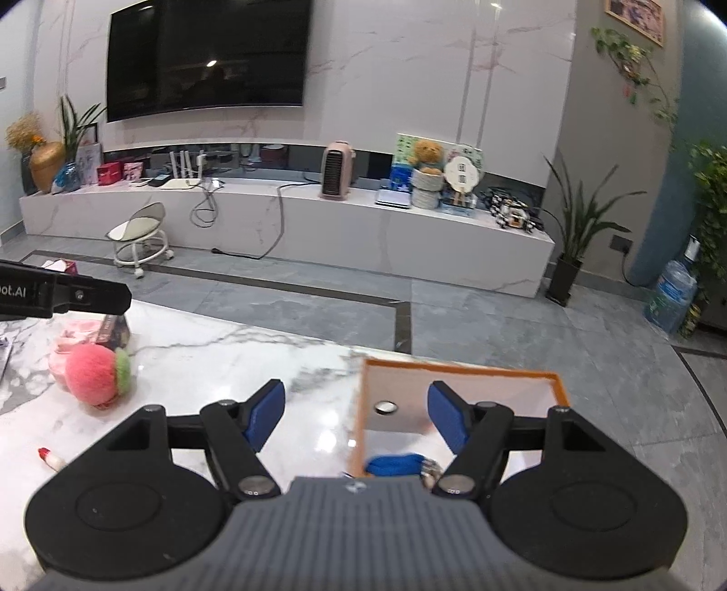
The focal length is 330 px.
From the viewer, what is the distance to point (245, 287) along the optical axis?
4.441 feet

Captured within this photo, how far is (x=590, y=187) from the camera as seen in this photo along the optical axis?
4.603 ft

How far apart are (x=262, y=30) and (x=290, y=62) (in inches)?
8.85

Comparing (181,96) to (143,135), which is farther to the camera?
(143,135)

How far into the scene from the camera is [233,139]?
1512mm

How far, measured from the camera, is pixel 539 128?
1.294 meters

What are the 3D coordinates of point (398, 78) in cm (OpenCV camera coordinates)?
(18.5, -102.4, 127.6)

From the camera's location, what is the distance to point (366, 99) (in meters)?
1.349

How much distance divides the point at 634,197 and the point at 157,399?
219.8 cm

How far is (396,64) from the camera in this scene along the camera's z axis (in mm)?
1240

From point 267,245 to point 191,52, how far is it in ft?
3.552

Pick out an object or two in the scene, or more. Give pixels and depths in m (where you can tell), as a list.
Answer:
- pink plush strawberry [97, 374]: 0.317 m
- red-tipped stick [51, 459]
- box [458, 370]: 0.321 m

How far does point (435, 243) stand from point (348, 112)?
0.731m

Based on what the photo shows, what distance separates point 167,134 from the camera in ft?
4.931

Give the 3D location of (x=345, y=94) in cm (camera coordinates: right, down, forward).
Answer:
(-5.6, -96.9, 134.6)

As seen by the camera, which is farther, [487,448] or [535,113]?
[535,113]

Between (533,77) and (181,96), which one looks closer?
(533,77)

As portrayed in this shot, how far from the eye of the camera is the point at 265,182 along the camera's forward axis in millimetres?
1549
